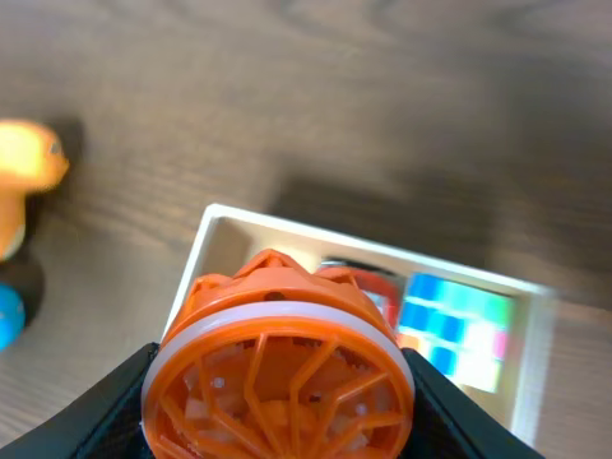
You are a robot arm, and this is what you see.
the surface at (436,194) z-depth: 32.9 centimetres.
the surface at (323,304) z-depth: 7.7 centimetres.
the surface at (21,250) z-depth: 35.9 centimetres.
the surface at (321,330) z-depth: 7.1 centimetres.
